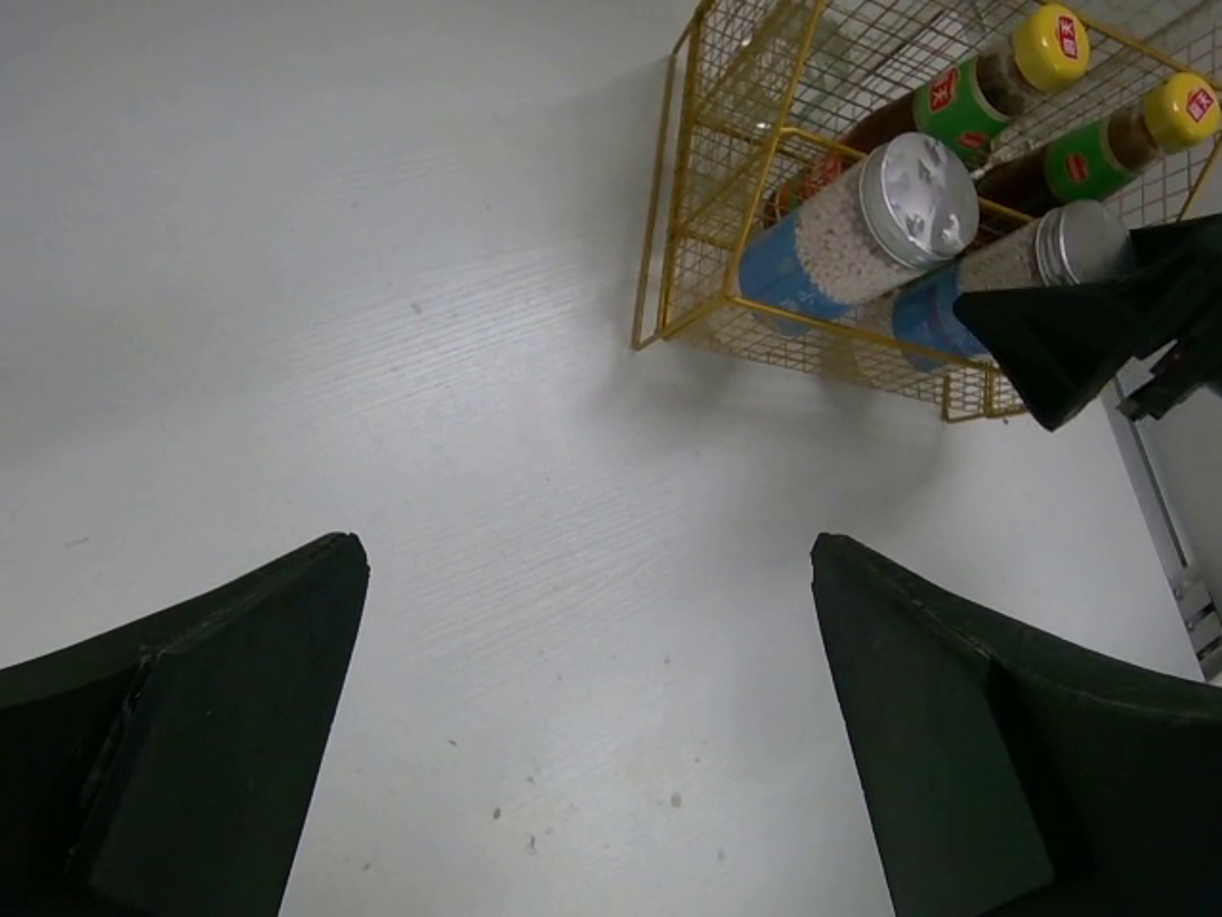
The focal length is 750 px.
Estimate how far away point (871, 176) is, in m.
0.307
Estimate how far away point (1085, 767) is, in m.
0.064
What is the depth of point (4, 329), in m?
0.349
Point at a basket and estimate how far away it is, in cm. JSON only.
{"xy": [739, 123], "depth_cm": 45.5}
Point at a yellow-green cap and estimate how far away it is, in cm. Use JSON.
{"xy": [1051, 42], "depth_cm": 29.5}
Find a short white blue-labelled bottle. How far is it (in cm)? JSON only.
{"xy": [902, 211], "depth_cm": 30.5}
